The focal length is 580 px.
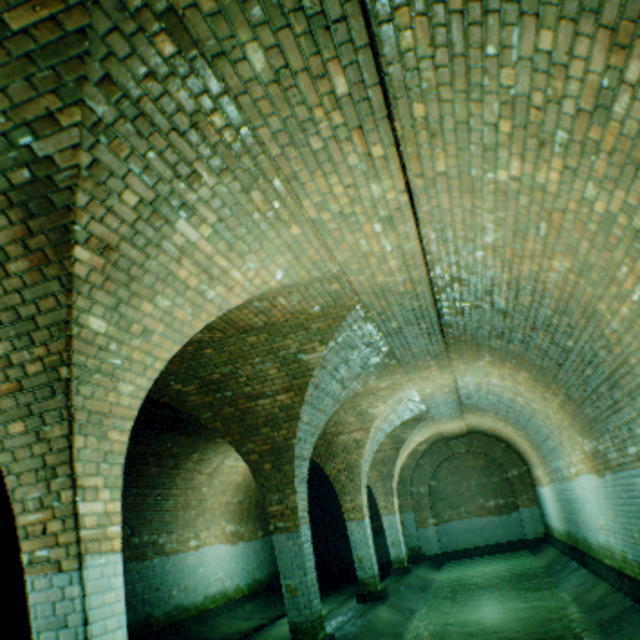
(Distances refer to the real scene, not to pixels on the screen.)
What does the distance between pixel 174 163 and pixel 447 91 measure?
5.85ft

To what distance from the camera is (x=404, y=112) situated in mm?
4137

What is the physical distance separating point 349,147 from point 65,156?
6.02 feet

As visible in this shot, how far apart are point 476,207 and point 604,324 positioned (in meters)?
1.96

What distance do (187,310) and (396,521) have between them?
1443cm

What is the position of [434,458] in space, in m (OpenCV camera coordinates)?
(4.47, 5.52, 22.21)

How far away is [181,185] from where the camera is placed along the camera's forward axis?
4.07 m

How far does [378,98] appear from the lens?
12.5ft

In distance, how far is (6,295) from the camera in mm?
3823

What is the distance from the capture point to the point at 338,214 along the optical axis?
16.4 feet

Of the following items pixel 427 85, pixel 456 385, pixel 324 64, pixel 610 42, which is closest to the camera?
pixel 610 42

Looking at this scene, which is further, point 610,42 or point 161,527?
point 161,527

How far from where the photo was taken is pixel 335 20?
3229 mm

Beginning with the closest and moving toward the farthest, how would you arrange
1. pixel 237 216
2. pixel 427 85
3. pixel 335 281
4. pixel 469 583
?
pixel 427 85 → pixel 237 216 → pixel 335 281 → pixel 469 583

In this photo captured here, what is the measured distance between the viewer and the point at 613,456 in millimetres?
7905

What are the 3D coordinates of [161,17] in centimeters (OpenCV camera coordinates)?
(-79, -146, 311)

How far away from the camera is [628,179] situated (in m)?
3.91

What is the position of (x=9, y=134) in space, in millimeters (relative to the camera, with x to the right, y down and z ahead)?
(-1691, -977, 3300)

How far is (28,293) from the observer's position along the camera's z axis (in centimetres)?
380

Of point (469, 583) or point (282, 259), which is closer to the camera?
point (282, 259)

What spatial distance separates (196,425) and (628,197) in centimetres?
926

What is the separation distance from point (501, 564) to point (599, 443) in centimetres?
1239

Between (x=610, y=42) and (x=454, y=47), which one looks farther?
(x=454, y=47)
